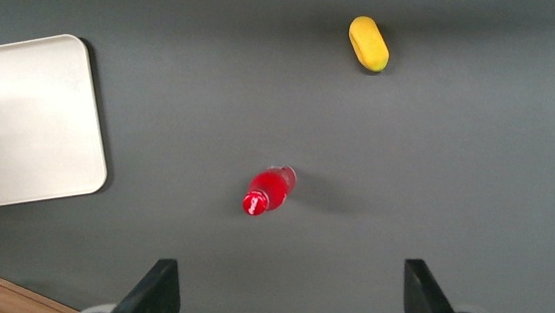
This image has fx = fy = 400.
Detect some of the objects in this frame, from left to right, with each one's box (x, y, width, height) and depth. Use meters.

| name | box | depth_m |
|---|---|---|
| red bottle | [243, 165, 53, 51] | 0.514 |
| yellow mango | [349, 16, 40, 56] | 0.580 |

